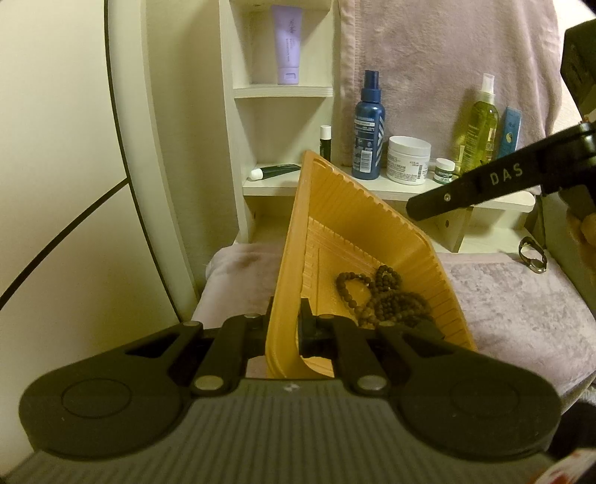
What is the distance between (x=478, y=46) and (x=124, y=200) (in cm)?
62.8

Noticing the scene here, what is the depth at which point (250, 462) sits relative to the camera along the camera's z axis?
0.119 ft

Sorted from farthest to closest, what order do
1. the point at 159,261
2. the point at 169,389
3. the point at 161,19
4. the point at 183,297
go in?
the point at 183,297 → the point at 159,261 → the point at 161,19 → the point at 169,389

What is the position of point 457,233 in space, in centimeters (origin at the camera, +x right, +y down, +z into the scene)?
(26.3, -0.5, 38.4)

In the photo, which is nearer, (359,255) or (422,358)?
(422,358)

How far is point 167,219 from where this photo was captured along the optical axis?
0.471 m

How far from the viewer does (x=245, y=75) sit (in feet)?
1.075

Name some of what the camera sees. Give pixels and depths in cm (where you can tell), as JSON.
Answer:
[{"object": "towel", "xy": [521, 317], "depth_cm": 26.5}, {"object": "metal clasp", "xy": [532, 257]}, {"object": "yellow ribbed tray", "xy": [353, 223], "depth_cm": 33.7}, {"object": "blue spray bottle", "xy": [368, 138], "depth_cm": 34.3}, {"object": "green bottle", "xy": [480, 123], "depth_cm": 31.6}, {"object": "dark beaded necklace", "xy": [383, 298]}]

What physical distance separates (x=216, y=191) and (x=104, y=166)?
0.206 metres

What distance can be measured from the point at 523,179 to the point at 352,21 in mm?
333

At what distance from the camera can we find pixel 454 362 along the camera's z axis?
6.2 cm

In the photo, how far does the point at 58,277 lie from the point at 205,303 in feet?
0.669

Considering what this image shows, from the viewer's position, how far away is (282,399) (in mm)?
54

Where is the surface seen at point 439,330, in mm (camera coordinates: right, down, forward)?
(148, 94, 238)

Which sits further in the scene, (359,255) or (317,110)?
(317,110)

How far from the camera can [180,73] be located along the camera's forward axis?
0.358m

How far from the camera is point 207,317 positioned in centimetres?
29.9

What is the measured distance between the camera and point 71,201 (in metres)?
0.282
